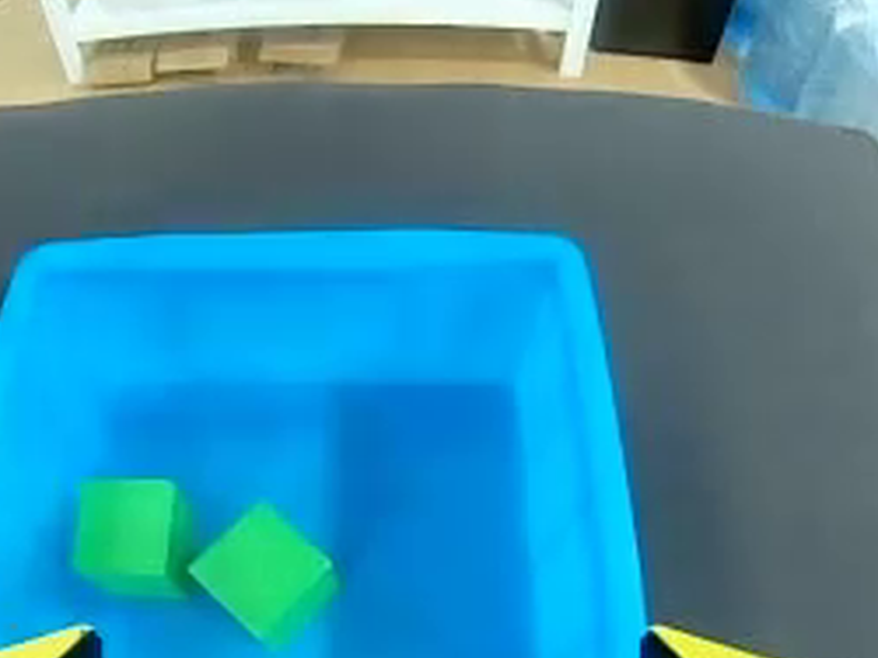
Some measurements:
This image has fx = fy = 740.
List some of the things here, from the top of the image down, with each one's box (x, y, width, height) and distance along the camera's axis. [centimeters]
1. green cube: [73, 480, 123, 118]; 20.1 cm
2. green cube: [189, 504, 150, 144]; 19.6 cm

